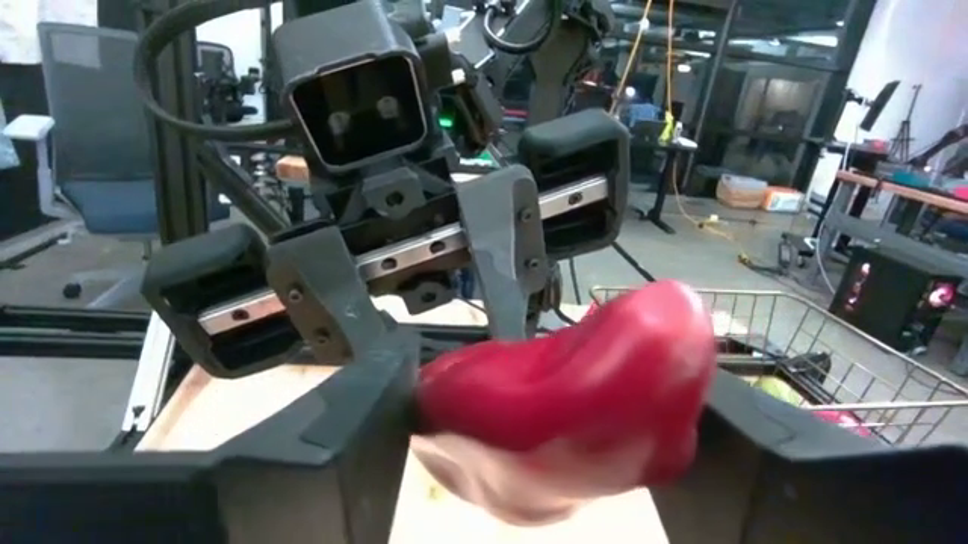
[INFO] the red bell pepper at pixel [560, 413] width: 2.5 cm
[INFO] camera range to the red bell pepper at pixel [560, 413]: 6.9 cm
